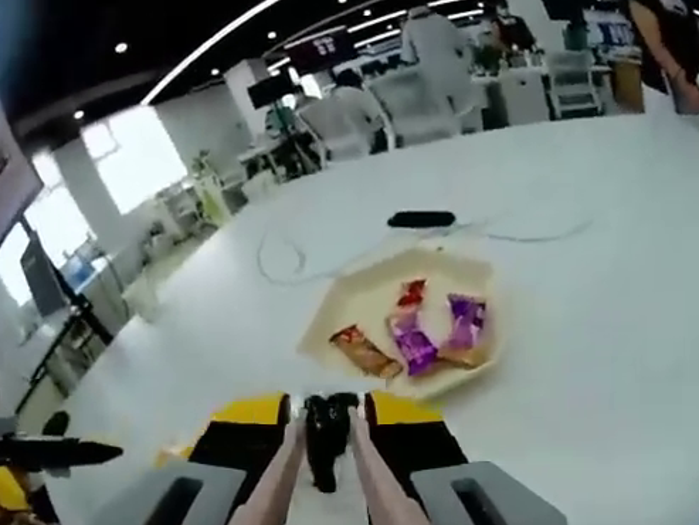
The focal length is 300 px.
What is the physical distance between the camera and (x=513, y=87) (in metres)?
1.883

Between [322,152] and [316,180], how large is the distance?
1.343m

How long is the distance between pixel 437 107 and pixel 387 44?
4.659m

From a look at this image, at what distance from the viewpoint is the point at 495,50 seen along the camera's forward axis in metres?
2.064

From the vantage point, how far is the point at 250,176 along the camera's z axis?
3.428 meters

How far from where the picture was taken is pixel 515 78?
1836 millimetres

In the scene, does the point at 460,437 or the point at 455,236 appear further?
the point at 455,236

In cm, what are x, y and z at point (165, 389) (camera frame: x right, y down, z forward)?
(-26.5, 18.9, 35.0)

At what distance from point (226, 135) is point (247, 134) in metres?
0.543

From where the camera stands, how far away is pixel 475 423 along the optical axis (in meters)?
0.196

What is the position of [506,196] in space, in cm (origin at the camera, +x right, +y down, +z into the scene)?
(26.4, -10.7, 44.4)

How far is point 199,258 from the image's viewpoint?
2.496ft

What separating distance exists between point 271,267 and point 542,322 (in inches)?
17.81

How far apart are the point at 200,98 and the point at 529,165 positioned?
6.140 metres

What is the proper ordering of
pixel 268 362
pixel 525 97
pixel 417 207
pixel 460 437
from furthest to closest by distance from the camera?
pixel 525 97
pixel 417 207
pixel 268 362
pixel 460 437

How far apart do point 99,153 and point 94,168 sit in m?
0.264

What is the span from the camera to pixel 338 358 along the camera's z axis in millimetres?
301

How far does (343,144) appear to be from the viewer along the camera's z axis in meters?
2.046

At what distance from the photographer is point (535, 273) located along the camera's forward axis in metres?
0.293

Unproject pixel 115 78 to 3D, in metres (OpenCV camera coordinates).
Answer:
(-3.180, -2.539, 2.592)

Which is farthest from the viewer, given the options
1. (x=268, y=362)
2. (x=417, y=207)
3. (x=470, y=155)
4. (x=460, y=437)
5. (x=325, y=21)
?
(x=325, y=21)

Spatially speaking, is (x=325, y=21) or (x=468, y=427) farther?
(x=325, y=21)

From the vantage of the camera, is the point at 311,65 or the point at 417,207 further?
the point at 311,65
